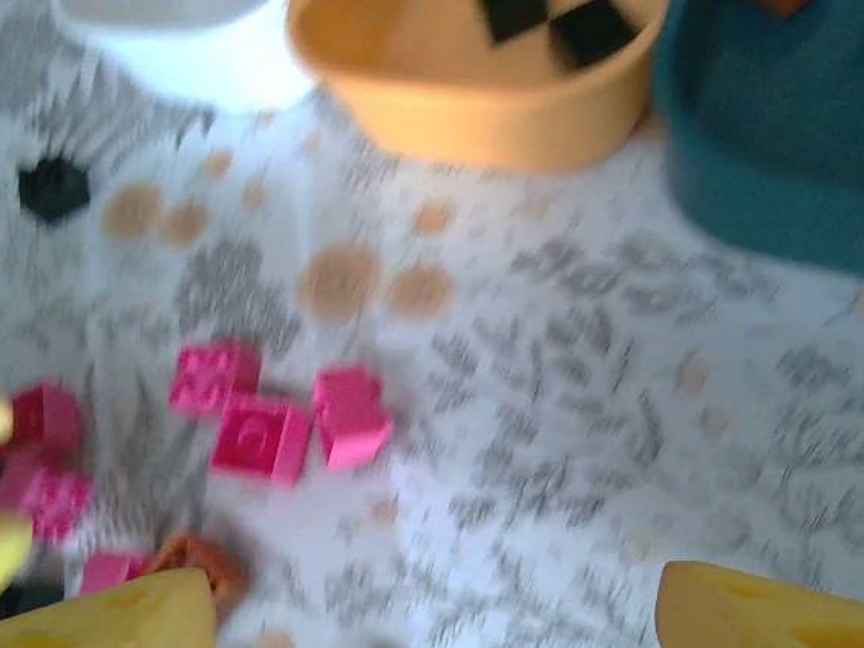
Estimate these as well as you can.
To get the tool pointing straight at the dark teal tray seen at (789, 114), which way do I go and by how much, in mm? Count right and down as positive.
(151, -63)
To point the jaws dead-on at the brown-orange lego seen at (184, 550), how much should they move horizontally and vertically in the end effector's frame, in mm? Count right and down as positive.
(-99, 97)
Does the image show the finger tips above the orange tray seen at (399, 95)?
no
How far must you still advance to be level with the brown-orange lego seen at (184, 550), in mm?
117
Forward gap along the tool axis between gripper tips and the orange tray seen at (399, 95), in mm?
186
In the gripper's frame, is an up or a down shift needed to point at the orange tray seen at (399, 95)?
up
